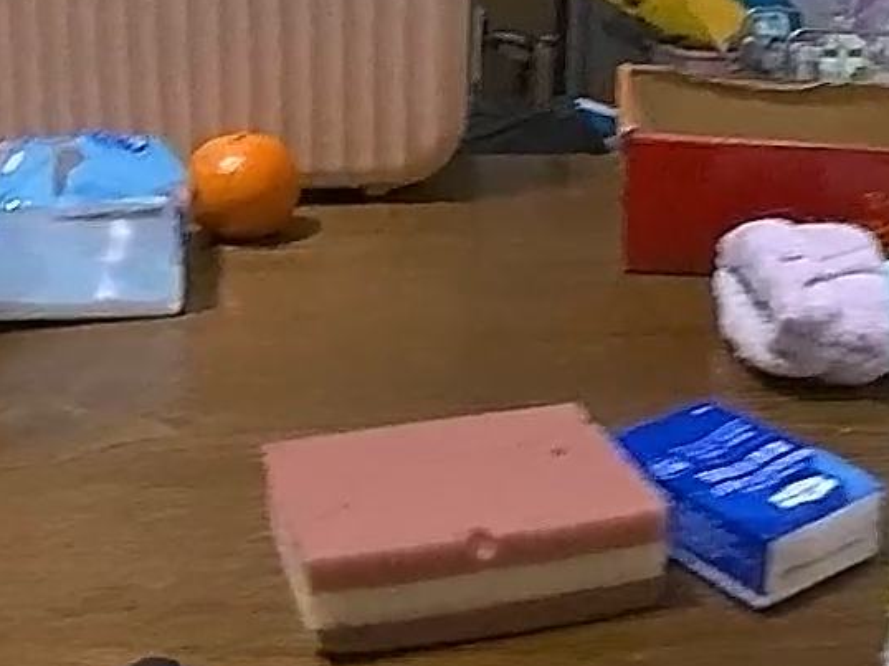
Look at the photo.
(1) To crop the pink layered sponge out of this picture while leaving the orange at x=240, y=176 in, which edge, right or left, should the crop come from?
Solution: right
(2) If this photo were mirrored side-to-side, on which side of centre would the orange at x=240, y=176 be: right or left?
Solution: right
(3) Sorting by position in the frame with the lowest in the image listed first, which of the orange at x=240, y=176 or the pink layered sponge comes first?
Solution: the pink layered sponge
